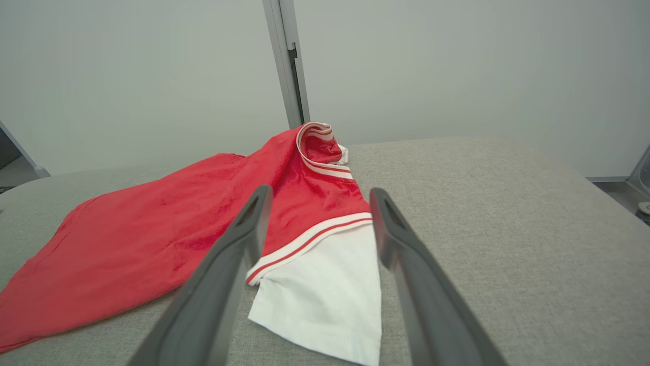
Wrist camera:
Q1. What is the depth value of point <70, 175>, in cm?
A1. 50.4 centimetres.

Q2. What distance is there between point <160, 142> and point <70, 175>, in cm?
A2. 29.5 centimetres.

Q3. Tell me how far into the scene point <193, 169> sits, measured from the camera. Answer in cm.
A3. 37.8 centimetres.

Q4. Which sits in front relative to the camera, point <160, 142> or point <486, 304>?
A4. Point <486, 304>.

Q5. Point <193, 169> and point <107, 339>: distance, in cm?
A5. 23.5 centimetres.

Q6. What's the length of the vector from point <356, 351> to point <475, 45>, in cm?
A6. 67.7 centimetres.

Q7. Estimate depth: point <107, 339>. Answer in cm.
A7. 19.8 centimetres.

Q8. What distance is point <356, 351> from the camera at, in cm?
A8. 16.5 centimetres.

